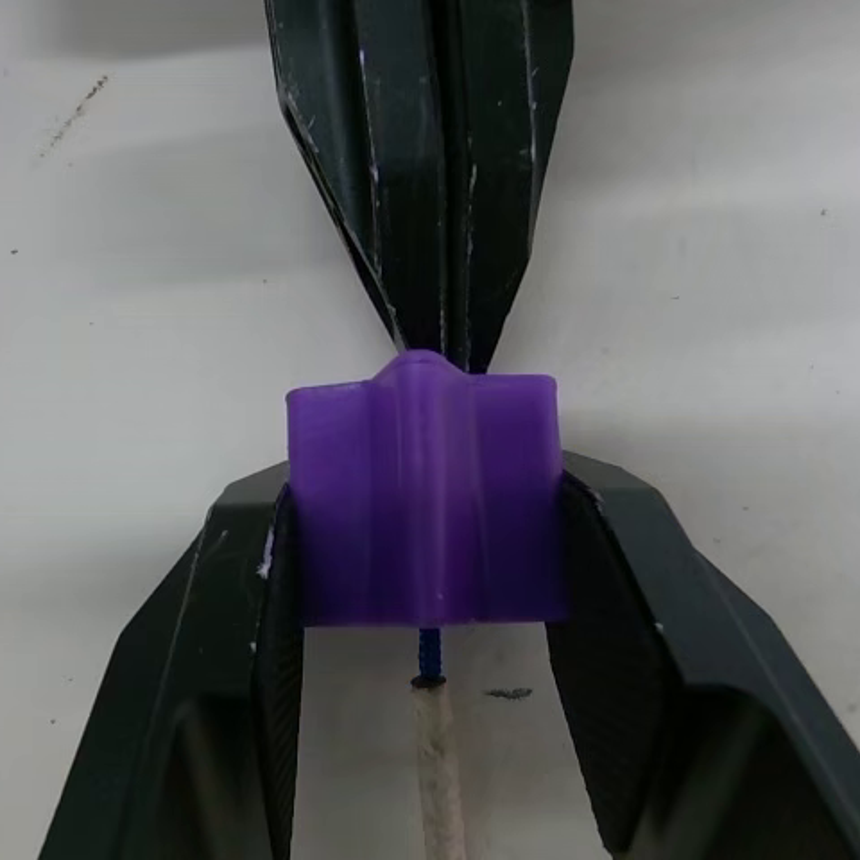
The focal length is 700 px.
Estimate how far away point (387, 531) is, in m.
0.078
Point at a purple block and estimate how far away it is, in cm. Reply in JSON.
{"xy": [425, 493], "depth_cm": 7.5}
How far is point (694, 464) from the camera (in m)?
0.100
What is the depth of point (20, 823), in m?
0.093
